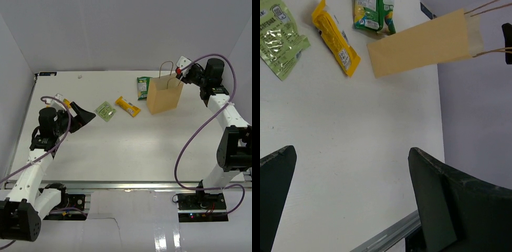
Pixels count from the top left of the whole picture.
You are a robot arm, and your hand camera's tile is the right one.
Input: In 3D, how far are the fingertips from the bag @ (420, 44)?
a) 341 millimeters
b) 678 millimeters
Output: a
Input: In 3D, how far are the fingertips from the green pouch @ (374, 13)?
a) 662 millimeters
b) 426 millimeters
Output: b
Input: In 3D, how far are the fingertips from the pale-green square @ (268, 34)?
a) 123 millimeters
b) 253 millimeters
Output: b
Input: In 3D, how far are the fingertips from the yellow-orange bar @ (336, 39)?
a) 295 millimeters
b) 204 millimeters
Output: a
